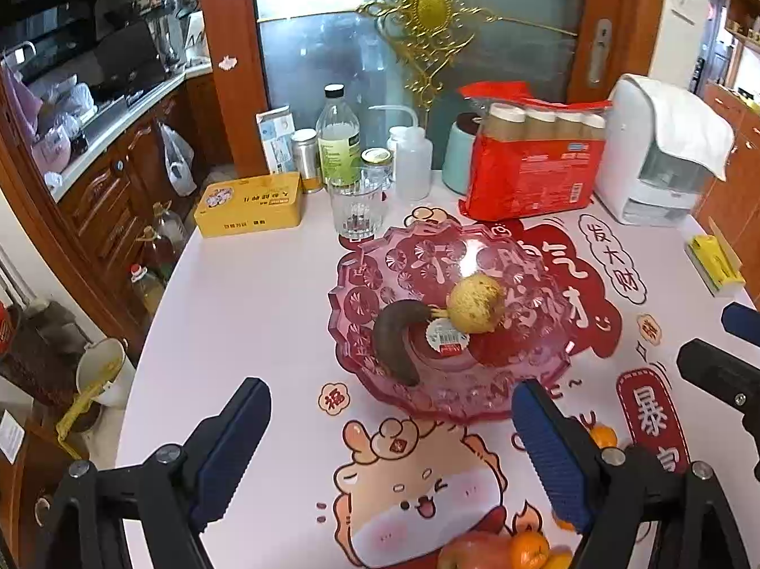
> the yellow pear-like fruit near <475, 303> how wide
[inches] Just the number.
2.7
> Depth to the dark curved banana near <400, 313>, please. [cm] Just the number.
39.3
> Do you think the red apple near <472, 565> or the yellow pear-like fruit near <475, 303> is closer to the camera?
red apple
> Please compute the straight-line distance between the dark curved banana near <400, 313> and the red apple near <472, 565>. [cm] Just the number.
27.3
